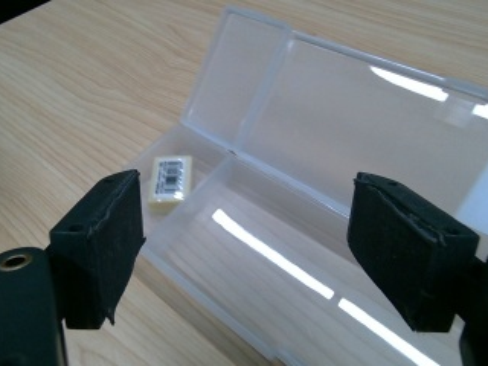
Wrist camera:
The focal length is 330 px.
Q1. I'm about to grab the small pale eraser. How wide is it?
A1. Around 2.3 cm.

